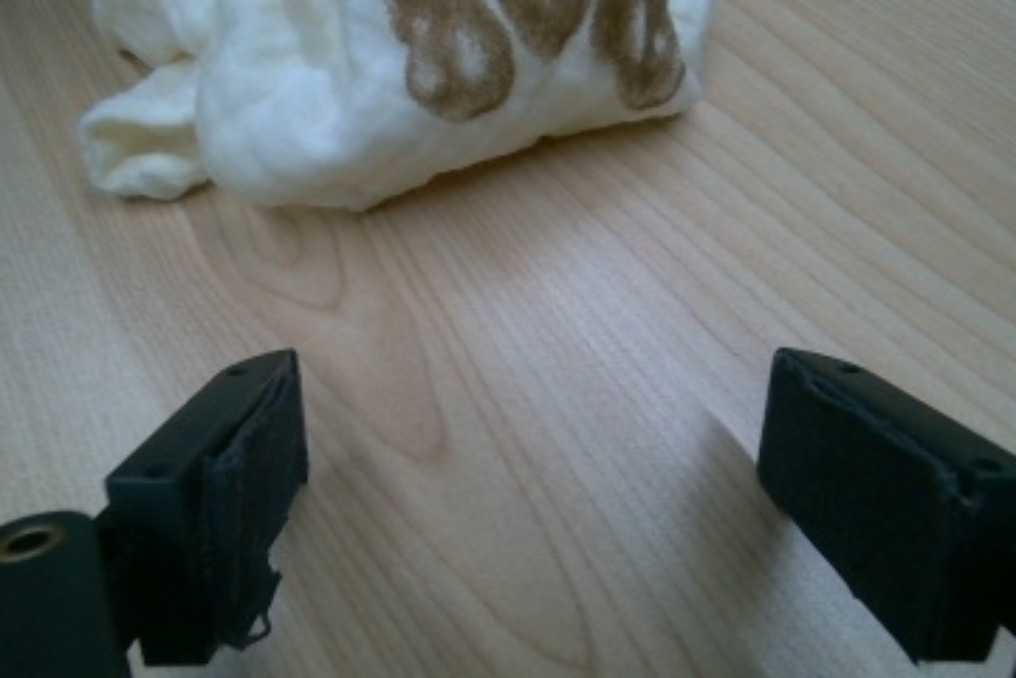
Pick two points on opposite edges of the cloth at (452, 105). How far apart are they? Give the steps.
Actual size ≈ 13.0 cm
Edge pixels: (94, 105), (692, 105)
Apparent size = 692 - 94 = 598 px
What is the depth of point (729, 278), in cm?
12.1
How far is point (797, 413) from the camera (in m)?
0.081
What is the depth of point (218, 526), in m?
0.063
